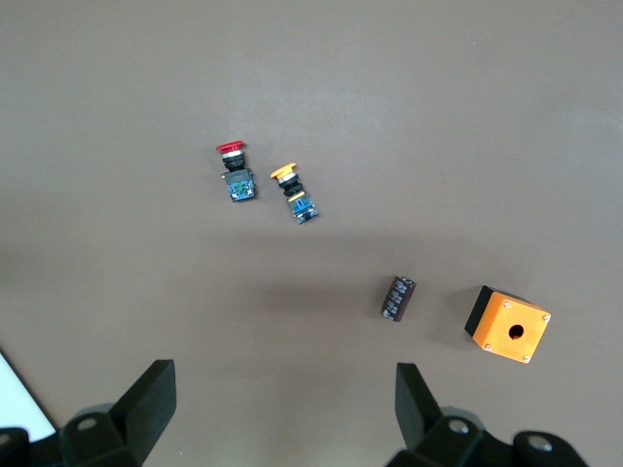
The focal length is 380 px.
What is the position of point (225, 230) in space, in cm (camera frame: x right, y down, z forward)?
(-12.8, -0.7, 54.5)

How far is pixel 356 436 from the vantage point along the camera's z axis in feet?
1.994

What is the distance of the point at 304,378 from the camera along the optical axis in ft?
1.931

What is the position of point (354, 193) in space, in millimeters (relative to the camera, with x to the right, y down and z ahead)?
(58, -59, 535)

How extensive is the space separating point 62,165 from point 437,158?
52.8 centimetres

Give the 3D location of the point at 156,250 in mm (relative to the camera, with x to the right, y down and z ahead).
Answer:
(-231, 23, 550)

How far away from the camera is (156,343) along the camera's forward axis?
577 mm

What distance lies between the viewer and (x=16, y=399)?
58.6 cm

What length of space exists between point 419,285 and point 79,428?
1.669 feet

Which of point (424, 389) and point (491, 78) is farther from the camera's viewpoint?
point (491, 78)

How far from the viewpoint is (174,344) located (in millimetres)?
578

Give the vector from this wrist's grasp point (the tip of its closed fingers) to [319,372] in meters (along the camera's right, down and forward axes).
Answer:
(0.020, 0.154, 0.423)

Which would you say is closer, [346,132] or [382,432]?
[346,132]

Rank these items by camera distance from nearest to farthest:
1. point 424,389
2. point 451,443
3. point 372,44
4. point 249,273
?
point 451,443
point 424,389
point 372,44
point 249,273

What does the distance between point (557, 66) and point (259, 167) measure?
1.403 feet

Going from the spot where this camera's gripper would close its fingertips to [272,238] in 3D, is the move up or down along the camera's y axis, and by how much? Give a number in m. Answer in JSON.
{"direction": "up", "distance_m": 0.054}

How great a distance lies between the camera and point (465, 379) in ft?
1.934

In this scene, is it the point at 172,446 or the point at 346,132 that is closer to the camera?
the point at 346,132

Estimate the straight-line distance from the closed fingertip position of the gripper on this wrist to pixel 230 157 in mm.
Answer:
387

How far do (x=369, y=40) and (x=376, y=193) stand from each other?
0.204 m

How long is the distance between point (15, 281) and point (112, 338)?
164mm

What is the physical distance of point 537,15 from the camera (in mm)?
493

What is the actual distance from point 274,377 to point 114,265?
0.297 m

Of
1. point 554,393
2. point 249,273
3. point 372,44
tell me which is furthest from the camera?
point 554,393

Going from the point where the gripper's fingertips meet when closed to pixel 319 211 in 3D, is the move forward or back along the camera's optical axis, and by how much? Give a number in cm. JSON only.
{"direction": "forward", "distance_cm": 37.6}

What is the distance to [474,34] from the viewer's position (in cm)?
49.7

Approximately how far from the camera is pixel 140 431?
0.396ft
